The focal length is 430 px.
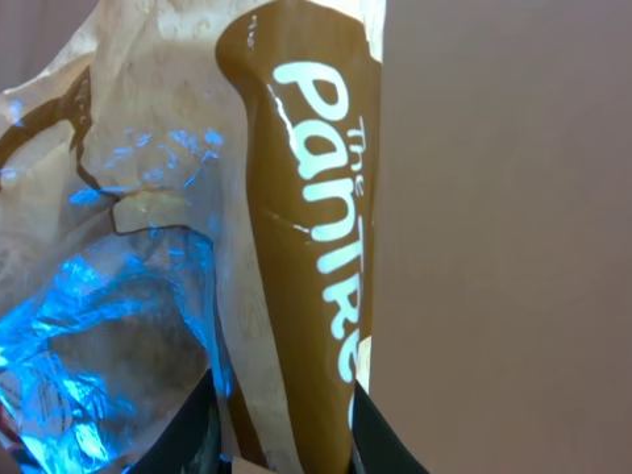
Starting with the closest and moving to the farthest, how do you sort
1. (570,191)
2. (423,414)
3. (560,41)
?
1. (560,41)
2. (570,191)
3. (423,414)

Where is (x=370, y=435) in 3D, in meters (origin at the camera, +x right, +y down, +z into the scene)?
(0.008, 0.030, 0.065)

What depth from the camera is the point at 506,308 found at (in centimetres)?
27.1

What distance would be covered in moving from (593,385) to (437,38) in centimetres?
26.1

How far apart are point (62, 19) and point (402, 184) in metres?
0.176

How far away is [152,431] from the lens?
0.396 ft

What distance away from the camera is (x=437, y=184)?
0.760 feet

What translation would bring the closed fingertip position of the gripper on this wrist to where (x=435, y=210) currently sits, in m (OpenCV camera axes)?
(0.071, -0.049, 0.142)

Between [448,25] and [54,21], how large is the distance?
0.175m

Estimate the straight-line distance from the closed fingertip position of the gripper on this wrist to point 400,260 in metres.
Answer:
0.162

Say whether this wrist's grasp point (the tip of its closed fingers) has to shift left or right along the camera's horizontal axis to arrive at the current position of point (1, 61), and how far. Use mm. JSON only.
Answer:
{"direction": "left", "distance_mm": 130}

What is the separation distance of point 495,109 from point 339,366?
197 millimetres

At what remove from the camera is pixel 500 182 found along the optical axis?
23.7 centimetres

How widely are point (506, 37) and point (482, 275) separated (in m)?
0.129

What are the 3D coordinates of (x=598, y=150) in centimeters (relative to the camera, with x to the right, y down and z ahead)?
(15.2, -4.7, 23.9)

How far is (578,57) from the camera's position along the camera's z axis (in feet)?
0.717

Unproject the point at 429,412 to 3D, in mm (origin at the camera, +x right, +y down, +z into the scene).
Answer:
(76, 119, 294)

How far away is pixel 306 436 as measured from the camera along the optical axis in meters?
0.065

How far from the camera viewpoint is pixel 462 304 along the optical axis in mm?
265

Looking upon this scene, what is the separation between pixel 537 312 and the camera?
10.89 inches

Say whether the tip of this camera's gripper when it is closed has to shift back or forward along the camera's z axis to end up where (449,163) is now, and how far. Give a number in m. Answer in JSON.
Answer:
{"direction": "forward", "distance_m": 0.134}

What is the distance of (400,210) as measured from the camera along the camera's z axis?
0.767ft

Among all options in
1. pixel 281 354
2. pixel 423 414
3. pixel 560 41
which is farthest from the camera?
pixel 423 414

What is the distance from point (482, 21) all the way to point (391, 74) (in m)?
0.048

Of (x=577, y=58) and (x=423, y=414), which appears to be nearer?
(x=577, y=58)

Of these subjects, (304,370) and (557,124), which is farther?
(557,124)

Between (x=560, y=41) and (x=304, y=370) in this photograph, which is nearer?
(x=304, y=370)
